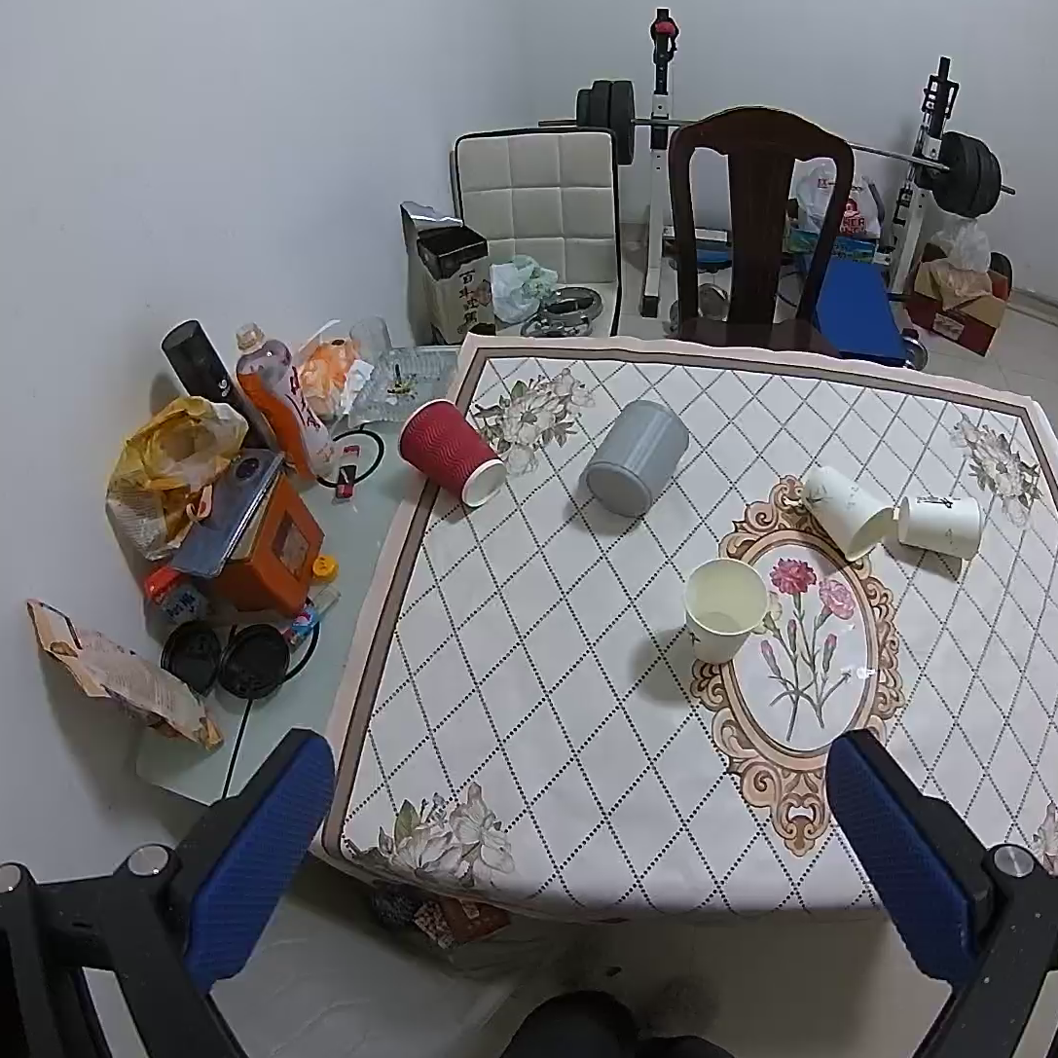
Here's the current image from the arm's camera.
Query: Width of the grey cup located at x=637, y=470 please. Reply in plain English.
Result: Approximately 3.2 in.
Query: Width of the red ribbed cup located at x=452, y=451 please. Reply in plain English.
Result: Approximately 3.0 in.
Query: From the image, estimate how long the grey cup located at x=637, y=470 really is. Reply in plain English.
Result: Maybe 5.0 in.
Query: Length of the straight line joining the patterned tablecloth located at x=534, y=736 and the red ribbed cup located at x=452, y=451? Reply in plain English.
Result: Around 12.3 in, point to point.
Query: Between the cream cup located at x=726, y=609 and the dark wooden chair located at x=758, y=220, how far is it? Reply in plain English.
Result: It's about 42.2 in.
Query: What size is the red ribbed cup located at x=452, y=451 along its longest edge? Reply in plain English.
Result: I'd guess 5.1 in.
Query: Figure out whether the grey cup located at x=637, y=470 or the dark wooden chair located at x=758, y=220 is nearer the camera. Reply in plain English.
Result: The grey cup is the nearer one.
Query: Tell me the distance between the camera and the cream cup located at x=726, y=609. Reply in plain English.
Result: About 20.0 in.
